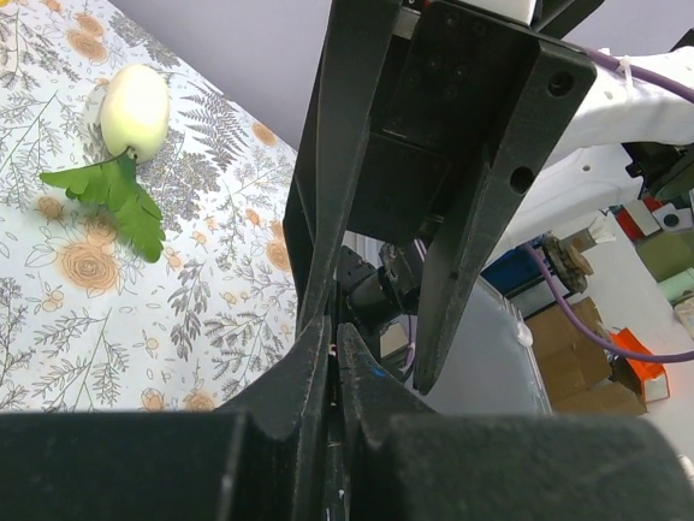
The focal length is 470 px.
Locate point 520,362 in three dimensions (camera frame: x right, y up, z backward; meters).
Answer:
(0.337, -0.199, -0.917)

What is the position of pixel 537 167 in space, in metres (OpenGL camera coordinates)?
(0.066, 0.032, -0.164)

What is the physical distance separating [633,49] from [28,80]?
2.326 ft

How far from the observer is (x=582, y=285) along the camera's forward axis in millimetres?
2440

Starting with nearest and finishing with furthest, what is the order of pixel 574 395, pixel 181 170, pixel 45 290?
pixel 45 290
pixel 181 170
pixel 574 395

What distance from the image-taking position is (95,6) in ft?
1.790

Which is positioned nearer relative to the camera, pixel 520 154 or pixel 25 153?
pixel 520 154

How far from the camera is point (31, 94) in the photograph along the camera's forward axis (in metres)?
0.411

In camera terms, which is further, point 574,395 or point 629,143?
point 574,395

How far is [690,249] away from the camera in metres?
2.395

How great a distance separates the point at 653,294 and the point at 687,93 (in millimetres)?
2446

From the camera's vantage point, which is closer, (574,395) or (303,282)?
(303,282)

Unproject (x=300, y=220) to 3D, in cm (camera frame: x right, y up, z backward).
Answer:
(-2.0, 1.7, -20.1)

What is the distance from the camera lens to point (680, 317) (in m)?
2.299

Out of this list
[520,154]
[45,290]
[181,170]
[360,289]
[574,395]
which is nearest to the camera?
[520,154]

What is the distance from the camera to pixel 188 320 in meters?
0.402

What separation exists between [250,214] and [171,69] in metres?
0.221

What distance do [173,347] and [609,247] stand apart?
2.754 m

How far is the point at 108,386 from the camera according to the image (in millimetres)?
322

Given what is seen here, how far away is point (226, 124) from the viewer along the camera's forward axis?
2.015 feet

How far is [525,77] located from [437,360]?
9.8 cm

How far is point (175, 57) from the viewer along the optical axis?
61.2cm

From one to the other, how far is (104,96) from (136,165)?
0.109 m
